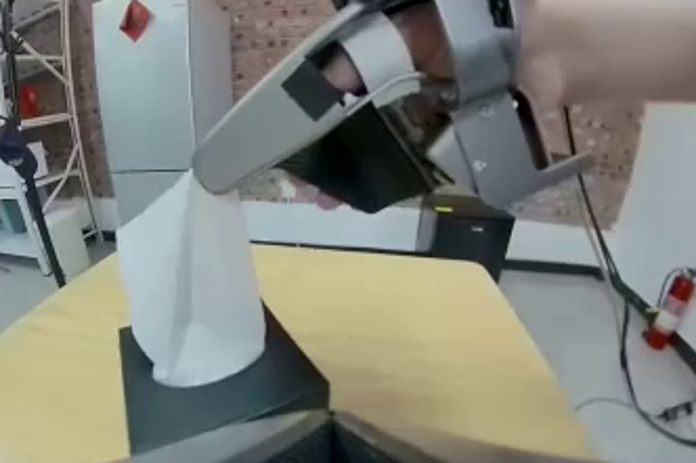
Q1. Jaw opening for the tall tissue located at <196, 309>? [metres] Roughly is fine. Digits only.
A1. 0.07

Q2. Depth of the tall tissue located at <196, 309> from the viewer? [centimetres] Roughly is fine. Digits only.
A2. 16

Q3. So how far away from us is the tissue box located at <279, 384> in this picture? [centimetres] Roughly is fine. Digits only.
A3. 17

